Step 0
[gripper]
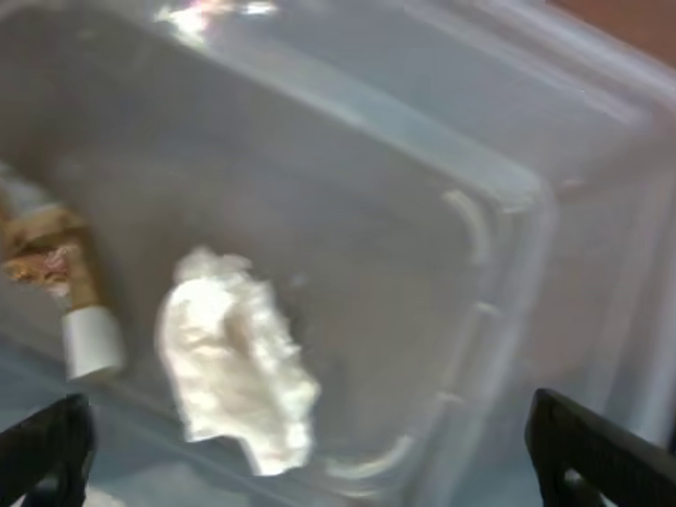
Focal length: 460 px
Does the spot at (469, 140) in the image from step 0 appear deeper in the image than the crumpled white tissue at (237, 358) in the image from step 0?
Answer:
Yep
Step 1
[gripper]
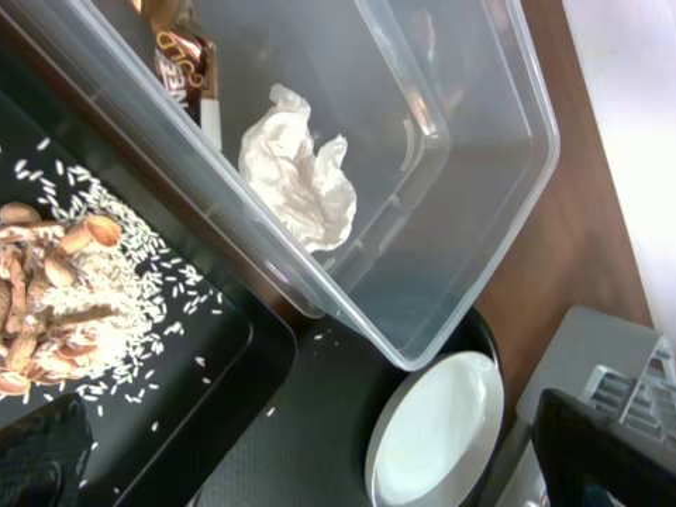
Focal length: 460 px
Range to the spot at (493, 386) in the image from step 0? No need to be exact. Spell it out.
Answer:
Twenty-one centimetres
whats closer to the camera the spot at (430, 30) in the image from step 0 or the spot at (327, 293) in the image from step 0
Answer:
The spot at (430, 30) in the image from step 0
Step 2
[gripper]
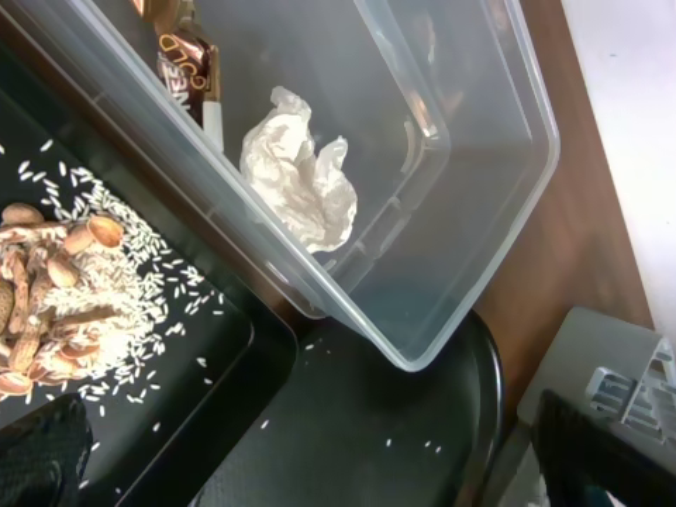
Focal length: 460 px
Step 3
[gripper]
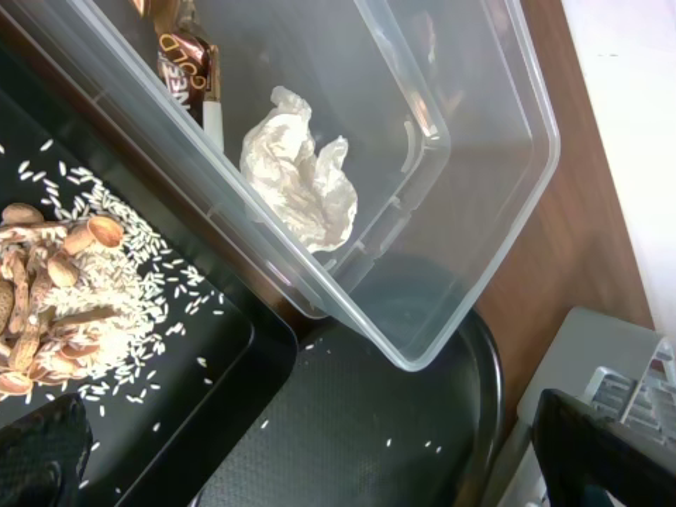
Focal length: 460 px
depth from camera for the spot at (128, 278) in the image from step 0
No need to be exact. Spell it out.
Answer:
Twenty-one centimetres
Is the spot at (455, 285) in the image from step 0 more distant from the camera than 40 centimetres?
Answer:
Nope
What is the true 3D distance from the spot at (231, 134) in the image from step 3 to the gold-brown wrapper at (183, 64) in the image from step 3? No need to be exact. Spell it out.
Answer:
Six centimetres
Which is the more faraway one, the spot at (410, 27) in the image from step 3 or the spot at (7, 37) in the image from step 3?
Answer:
The spot at (410, 27) in the image from step 3
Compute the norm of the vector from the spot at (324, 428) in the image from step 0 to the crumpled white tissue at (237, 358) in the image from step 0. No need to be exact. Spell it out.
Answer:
Seven centimetres
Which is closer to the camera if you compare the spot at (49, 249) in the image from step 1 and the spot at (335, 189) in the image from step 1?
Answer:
The spot at (49, 249) in the image from step 1
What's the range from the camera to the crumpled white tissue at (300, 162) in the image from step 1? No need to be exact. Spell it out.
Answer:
Twenty-five centimetres
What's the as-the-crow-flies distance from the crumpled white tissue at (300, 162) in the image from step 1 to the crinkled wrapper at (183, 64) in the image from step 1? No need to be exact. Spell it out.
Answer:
Eight centimetres
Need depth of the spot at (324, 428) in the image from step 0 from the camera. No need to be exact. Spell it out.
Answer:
Twenty-one centimetres
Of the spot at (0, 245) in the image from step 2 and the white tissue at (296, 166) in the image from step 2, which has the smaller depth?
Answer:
The spot at (0, 245) in the image from step 2
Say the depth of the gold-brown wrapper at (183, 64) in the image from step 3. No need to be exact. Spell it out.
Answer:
Twenty-one centimetres
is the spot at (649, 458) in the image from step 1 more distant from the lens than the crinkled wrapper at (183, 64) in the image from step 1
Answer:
Nope
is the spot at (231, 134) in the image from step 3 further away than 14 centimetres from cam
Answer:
Yep
